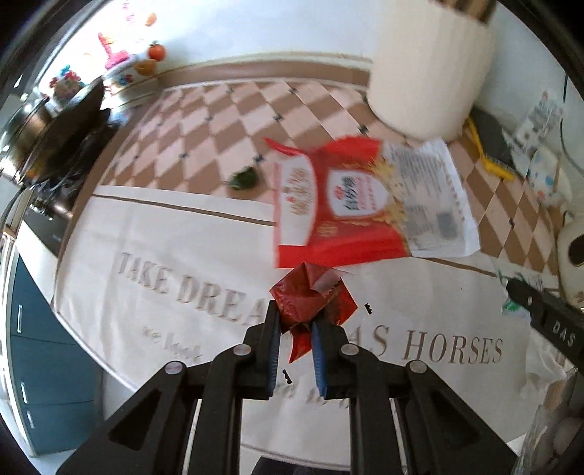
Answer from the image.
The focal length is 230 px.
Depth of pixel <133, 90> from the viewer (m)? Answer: About 0.386 m from the camera.
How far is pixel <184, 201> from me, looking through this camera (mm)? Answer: 258 mm or so.
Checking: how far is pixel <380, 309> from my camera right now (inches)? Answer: 7.7 in, roughly.
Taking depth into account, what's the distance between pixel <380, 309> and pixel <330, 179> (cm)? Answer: That's roughly 15.0 cm.
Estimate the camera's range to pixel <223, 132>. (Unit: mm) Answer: That's 300 mm.
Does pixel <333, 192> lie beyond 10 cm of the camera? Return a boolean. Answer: true
